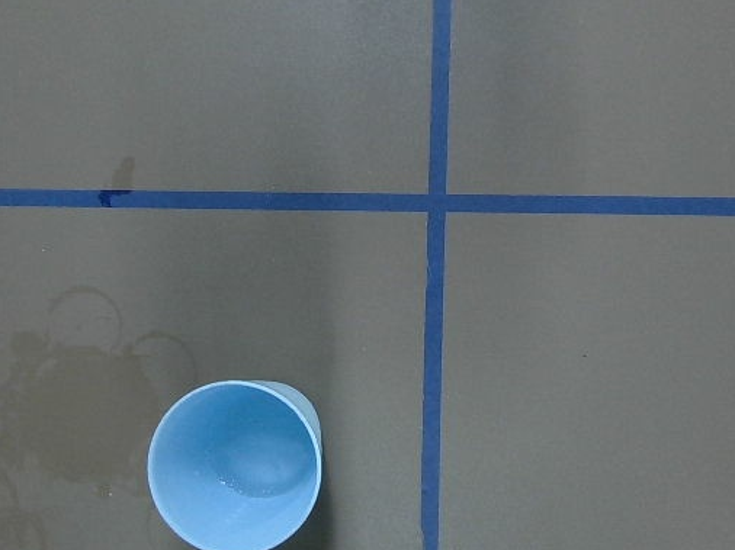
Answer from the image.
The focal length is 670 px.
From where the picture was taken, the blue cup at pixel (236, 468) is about 367 millimetres away.
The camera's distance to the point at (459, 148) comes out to 376 millimetres.
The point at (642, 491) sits 364 millimetres from the camera.
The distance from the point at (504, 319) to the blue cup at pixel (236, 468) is 169 millimetres.
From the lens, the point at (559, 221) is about 372 millimetres away.
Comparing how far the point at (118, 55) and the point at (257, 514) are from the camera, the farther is the point at (118, 55).
